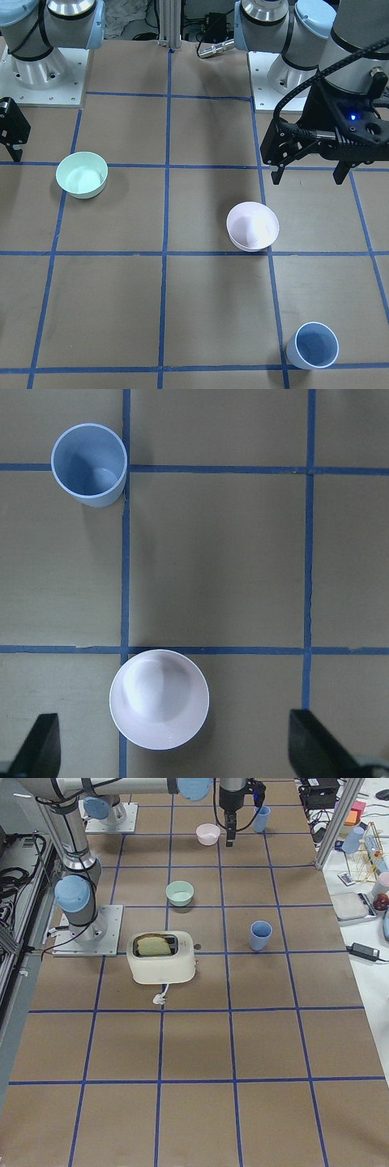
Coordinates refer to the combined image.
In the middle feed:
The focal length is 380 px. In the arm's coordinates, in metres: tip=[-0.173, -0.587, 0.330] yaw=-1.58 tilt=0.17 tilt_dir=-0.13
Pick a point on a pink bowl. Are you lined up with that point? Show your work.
Pink bowl: pixel (159, 698)
Where the gripper would land: (149, 642)
Gap right in the picture ≈ 0.011 m
Gap up in the picture ≈ -0.074 m
Picture right, in the arm's axes = (cos(yaw), sin(yaw)) = (cos(-1.58), sin(-1.58)) = (-0.009, -1.000)
Picture up, in the arm's axes = (-sin(yaw), cos(yaw)) = (1.000, -0.009)
Move = gap right × picture right + gap up × picture up = 0.011 × (-0.009, -1.000) + (-0.074) × (1.000, -0.009) = (-0.074, -0.010) m
New position = tip + move = (-0.173, -0.587) + (-0.074, -0.010) = (-0.247, -0.597) m
Distance to move = √((-0.074)² + (-0.010)²) = 0.075 m
Lined up (within 0.02 m)? 0.075 ≥ 0.02, so no
